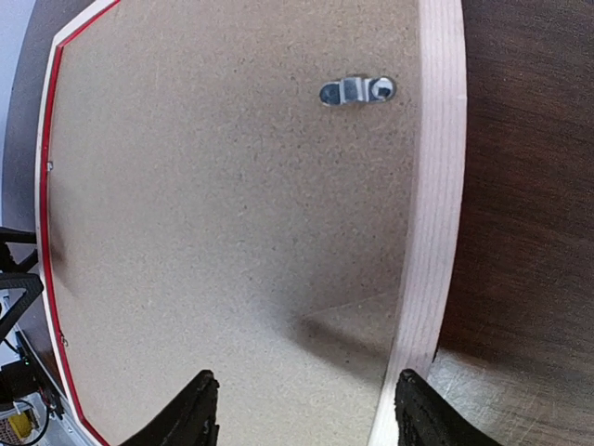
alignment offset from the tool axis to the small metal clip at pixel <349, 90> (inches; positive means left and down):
-1, -3
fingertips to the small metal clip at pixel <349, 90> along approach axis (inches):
2
